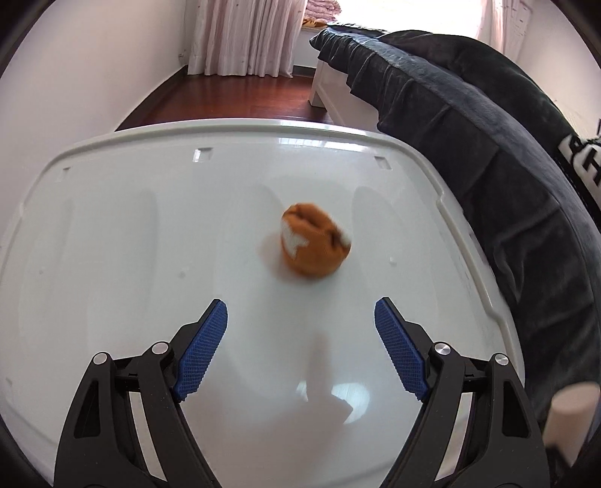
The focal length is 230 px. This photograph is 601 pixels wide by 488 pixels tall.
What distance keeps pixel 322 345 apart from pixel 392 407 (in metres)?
0.071

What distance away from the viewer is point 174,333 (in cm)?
12.9

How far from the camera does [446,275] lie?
19.9cm

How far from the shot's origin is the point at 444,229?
0.787 ft

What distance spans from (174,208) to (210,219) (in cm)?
3.8

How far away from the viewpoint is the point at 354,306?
0.166 m

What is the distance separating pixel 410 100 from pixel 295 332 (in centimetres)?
45.1

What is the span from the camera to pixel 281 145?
262 mm

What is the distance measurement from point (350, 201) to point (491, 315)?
0.204m

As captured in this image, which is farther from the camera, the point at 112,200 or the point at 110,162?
the point at 110,162

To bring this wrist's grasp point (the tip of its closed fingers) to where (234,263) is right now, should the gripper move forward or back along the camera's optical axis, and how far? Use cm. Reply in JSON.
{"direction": "forward", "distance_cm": 3.7}

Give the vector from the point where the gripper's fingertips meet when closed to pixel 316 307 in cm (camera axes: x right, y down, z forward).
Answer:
(1.0, 1.0, 3.1)

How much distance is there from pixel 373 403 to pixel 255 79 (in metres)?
1.927

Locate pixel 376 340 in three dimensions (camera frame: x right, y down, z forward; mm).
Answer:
(54, 70, 153)

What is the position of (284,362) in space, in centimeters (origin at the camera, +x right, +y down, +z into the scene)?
(-1.1, 7.6, 13.5)

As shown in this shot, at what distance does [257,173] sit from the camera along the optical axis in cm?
22.6

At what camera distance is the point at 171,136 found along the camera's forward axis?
0.239 metres

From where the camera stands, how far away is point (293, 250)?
0.503 ft

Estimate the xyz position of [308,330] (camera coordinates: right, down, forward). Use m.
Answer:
(0.004, 0.059, 0.150)

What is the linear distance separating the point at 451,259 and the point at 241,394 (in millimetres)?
235

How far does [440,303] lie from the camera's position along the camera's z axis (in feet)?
0.591

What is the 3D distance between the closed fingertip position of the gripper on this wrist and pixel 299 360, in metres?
0.041

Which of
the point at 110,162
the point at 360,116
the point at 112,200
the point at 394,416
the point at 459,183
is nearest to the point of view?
the point at 394,416

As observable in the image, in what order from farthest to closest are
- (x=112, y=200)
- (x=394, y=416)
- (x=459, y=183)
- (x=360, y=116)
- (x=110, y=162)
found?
(x=360, y=116), (x=459, y=183), (x=110, y=162), (x=112, y=200), (x=394, y=416)

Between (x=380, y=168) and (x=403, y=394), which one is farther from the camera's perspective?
(x=380, y=168)

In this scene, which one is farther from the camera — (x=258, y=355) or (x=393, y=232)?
(x=393, y=232)

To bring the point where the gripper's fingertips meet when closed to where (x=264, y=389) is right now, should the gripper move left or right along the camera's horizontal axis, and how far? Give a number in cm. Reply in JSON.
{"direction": "left", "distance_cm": 2.3}
